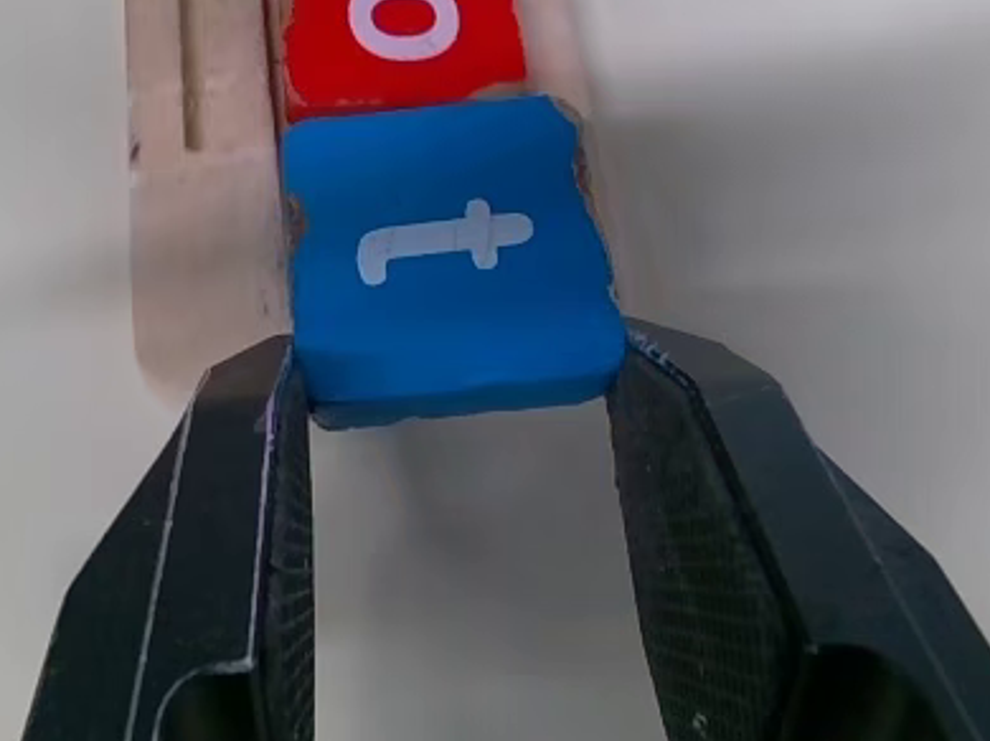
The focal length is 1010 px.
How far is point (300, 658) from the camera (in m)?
0.070
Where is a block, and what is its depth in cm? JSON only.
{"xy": [453, 277], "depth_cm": 9.6}
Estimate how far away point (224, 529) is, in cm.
6.7
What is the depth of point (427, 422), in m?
0.106
